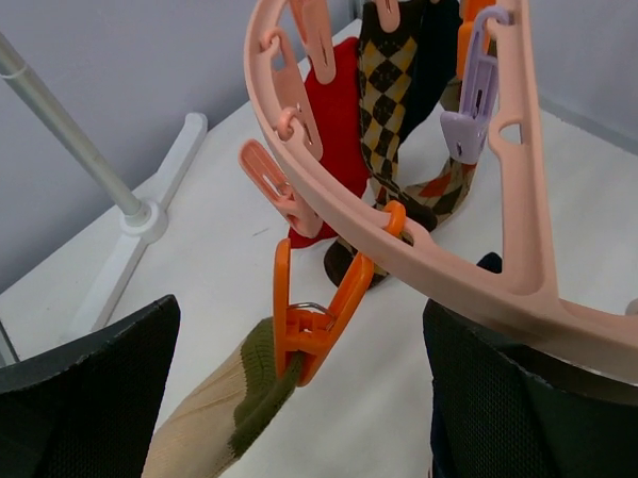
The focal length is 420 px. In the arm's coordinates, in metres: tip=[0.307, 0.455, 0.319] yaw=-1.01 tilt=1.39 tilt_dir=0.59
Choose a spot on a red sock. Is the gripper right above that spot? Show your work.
Red sock: at (332, 100)
Spot straight below the gripper: (358, 422)
Error right in the image ≈ 0.008 m (measured in the arm's xy plane; from this camera angle, the point appears left of the landing spot)
Error up in the image ≈ 0.187 m
Image right, in the arm's axes = (cos(yaw), sin(yaw)) = (cos(-1.01), sin(-1.01)) = (0.532, -0.847)
Image up, in the arm's axes = (-sin(yaw), cos(yaw)) = (0.847, 0.532)
Move = error right × image right + error up × image up = 0.008 × (0.532, -0.847) + 0.187 × (0.847, 0.532) = (0.163, 0.093) m
Target = tip + move = (0.307, 0.455) + (0.163, 0.093) = (0.470, 0.548) m
Distance to move = √(0.163² + 0.093²) = 0.188 m
Lined up (within 0.02 m)? 0.188 ≥ 0.02, so no
